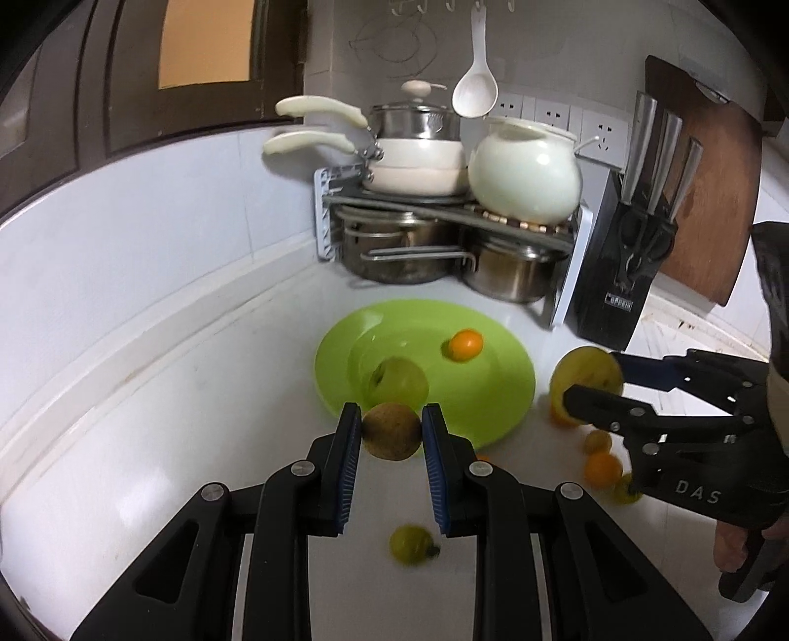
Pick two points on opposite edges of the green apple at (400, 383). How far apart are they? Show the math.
True span ≈ 4.9 cm
Edge pixels: (369, 379), (428, 387)
Span in pixels = √((428 - 369)² + (387 - 379)²) = 60 px
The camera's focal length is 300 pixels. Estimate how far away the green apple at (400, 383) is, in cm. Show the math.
Distance from the camera = focal length × true span / span in pixels = 300 × 4.9 / 60 = 24.5 cm
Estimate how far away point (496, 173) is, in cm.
30.2
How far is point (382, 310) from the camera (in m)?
0.369
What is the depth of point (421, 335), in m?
0.352
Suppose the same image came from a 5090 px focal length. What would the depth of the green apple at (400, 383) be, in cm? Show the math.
Distance from the camera = focal length × true span / span in pixels = 5090 × 4.9 / 60 = 415.7 cm
